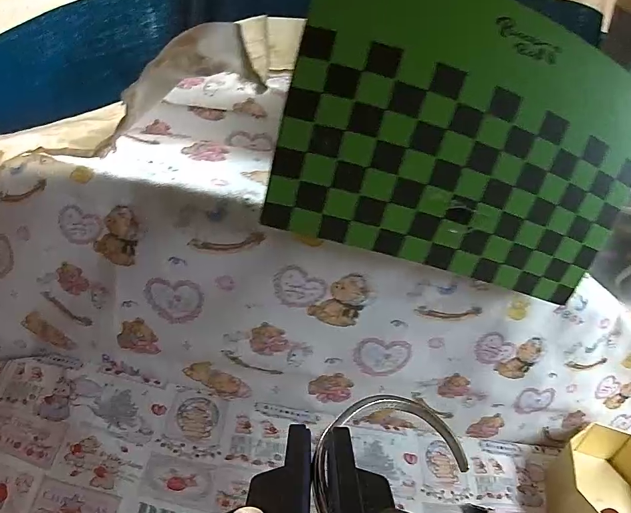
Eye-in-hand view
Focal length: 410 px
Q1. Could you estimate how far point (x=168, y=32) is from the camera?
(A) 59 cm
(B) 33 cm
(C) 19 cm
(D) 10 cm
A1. C

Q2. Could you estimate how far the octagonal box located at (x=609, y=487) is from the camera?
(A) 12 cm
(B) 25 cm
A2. B

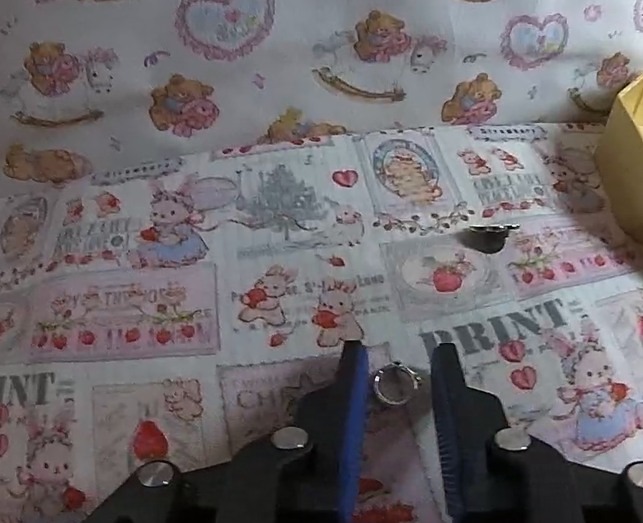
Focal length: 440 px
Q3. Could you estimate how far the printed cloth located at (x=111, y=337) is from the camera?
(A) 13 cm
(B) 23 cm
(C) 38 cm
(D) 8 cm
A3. A

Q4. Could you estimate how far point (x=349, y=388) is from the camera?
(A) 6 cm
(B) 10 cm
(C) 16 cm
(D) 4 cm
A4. B

